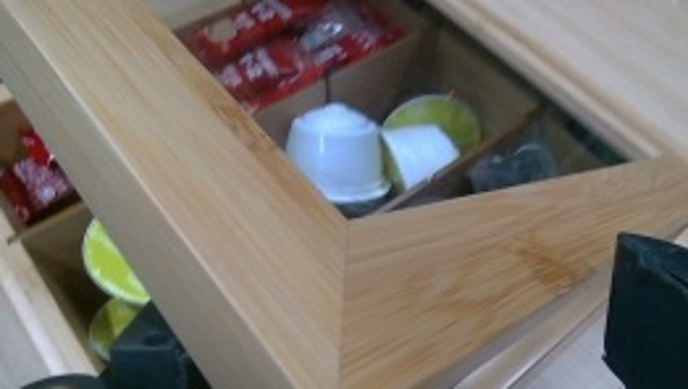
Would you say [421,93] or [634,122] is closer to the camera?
[634,122]

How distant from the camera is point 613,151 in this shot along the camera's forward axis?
0.790 ft

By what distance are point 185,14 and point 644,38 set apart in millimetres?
316

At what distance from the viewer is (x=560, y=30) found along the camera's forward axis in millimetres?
404

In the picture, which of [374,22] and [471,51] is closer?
[471,51]

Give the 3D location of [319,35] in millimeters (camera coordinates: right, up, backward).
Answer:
(-12, 83, -306)

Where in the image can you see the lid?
[263, 258]

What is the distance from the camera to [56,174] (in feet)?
0.85

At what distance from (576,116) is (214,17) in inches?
6.92

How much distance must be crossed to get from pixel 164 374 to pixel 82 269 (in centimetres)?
18.2

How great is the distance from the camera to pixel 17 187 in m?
0.26

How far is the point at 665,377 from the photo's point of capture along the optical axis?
3.04 inches

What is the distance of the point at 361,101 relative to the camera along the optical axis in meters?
0.28

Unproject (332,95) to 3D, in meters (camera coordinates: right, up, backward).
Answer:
(-0.005, 0.045, -0.267)

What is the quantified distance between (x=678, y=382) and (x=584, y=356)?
0.671 ft

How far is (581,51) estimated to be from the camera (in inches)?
15.42

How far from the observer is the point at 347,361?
7.0cm

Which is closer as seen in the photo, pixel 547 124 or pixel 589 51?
pixel 547 124
